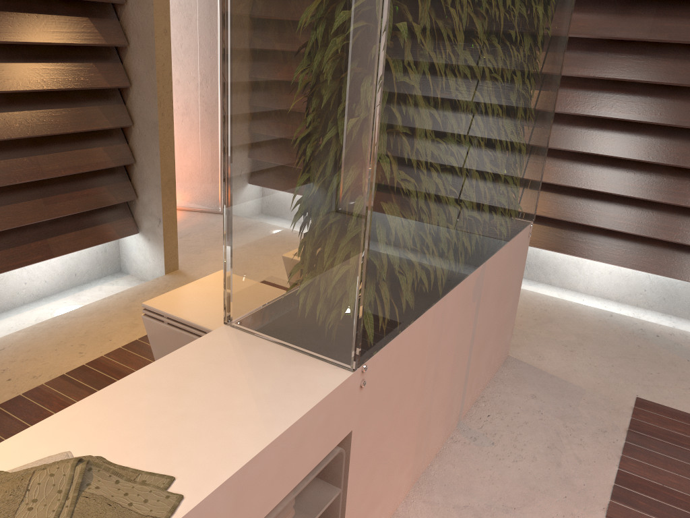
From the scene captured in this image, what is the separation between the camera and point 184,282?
312 cm

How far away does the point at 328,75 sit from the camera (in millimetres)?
1072

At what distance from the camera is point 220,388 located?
1.15m

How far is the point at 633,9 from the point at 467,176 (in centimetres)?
202

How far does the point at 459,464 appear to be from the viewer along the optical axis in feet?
6.27

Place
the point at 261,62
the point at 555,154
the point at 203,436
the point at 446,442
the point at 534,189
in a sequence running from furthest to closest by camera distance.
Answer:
the point at 555,154 > the point at 534,189 > the point at 446,442 > the point at 261,62 > the point at 203,436

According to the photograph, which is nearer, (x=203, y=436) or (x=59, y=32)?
(x=203, y=436)

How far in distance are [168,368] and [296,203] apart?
42cm

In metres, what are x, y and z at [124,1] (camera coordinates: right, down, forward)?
(-1.03, -1.20, 2.79)

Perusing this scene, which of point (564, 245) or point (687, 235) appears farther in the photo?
point (564, 245)

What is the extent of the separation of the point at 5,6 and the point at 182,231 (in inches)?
67.6

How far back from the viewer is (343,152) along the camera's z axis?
1.10m

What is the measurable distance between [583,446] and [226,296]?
1395 millimetres

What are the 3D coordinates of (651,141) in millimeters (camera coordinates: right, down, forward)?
(1545, -590, 3015)

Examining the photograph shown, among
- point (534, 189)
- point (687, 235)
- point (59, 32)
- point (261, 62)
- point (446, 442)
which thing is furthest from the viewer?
point (687, 235)

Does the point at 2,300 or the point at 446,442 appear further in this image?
the point at 2,300

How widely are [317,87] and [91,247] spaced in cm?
246

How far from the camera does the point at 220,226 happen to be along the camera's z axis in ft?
13.2

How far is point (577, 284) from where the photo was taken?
11.6 feet

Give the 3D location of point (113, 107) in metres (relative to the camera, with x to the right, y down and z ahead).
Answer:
(-1.14, -0.74, 2.93)

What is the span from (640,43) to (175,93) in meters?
2.83

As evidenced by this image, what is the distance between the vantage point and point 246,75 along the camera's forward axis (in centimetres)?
117

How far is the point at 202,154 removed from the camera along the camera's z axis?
4.17m
